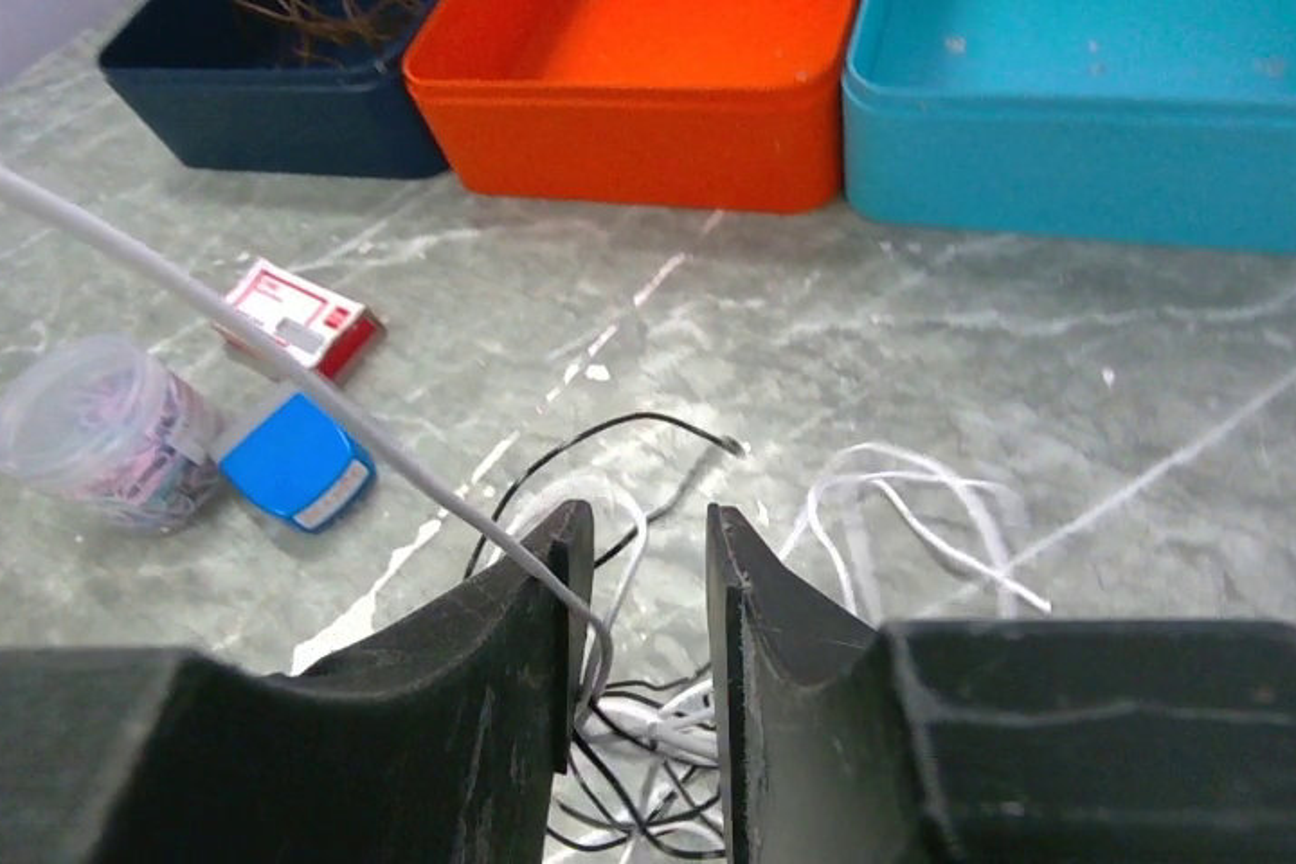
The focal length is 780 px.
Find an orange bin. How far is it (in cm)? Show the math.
Pixel: (598, 99)
Edge pixels: (418, 106), (839, 106)
Apparent size = 839 - 418 = 421 px
Actual size: about 17.3 cm
Distance from the camera = focal length * actual size / apparent size = 780 * 17.3 / 421 = 32.1 cm
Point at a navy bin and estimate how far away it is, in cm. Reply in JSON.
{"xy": [247, 112], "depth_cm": 36.8}
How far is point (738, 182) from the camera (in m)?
0.31
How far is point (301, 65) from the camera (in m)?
0.45
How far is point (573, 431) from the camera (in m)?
0.29
